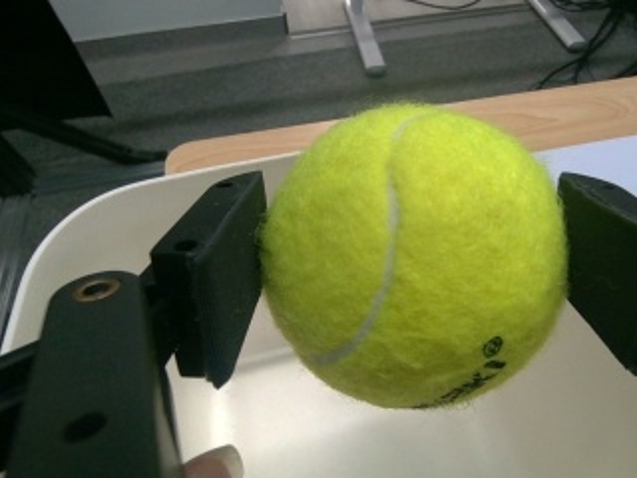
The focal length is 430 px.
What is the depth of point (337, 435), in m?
0.246
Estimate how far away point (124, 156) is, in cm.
124.8
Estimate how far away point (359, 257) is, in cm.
8.2
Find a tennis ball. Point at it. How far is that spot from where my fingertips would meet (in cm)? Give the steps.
Where the fingertips would meet: pixel (401, 220), depth ~ 10.8 cm
Tennis ball: pixel (413, 239), depth ~ 8.0 cm
Forward = object depth - fingertip depth = 8.0 - 10.8 = -2.8 cm
Right of the fingertips ~ 0.1 cm
Down from the fingertips ~ 0.5 cm
Total distance = sqrt(forward**2 + right**2 + down**2) = sqrt((-2.8)**2 + 0.1**2 + 0.5**2) = 2.8 cm
